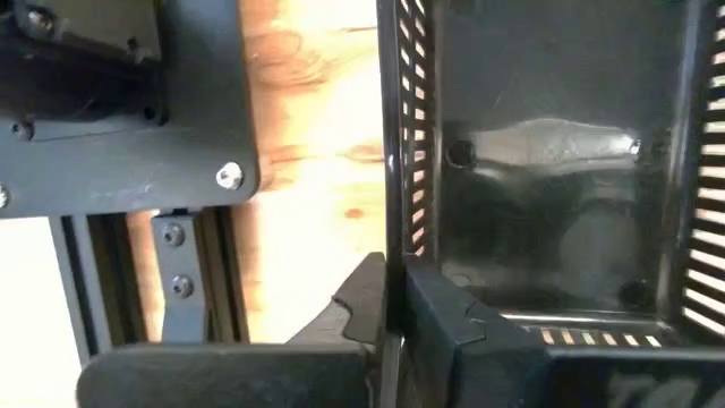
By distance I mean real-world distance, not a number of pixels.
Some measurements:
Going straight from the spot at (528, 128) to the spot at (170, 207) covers 142 millimetres.
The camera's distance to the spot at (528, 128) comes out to 137 millimetres.
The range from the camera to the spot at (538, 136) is 137 millimetres.
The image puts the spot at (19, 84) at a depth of 84 millimetres.
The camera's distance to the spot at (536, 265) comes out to 145 millimetres.
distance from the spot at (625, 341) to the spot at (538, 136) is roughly 85 millimetres
